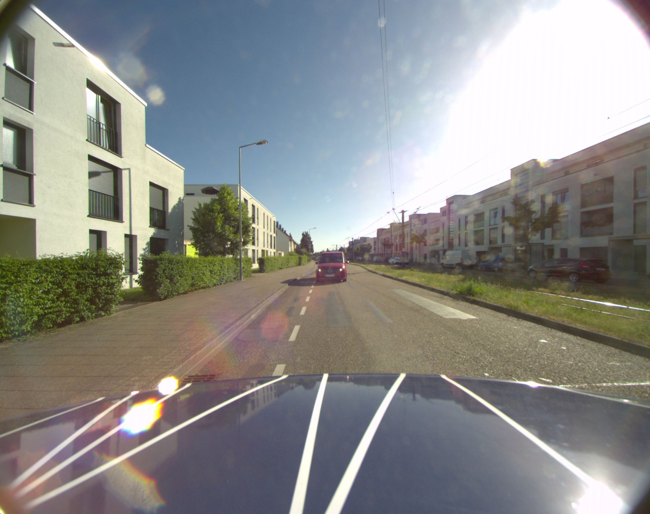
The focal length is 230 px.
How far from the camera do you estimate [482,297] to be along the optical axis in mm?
7402

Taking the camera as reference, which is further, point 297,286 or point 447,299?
point 297,286

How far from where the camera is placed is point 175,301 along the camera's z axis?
8.14m

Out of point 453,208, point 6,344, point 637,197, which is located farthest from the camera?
point 453,208

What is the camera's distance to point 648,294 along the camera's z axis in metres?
9.22

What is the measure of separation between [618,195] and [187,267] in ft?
107

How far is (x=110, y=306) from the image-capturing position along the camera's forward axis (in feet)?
18.1

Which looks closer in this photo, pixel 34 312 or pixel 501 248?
pixel 34 312

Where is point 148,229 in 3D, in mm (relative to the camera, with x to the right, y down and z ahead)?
(-9031, -1506, 11565)

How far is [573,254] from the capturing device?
23122mm

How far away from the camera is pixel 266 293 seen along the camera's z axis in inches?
403

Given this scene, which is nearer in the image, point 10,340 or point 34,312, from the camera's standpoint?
point 10,340

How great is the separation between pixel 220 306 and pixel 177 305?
1.37m

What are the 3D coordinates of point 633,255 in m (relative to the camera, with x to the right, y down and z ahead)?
(25.20, -0.29, 18.72)

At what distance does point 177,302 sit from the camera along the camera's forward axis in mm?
7919

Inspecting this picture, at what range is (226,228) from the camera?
46.7 ft

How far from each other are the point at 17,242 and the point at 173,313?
5590 millimetres

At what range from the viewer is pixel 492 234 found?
34.2m

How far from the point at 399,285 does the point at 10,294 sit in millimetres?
12339

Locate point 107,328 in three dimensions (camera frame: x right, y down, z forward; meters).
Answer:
(-4.87, 1.53, 5.09)

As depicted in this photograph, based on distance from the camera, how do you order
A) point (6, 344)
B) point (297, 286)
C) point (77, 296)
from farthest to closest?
point (297, 286), point (77, 296), point (6, 344)

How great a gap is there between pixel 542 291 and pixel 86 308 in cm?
1538

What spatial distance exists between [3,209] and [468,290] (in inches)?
558
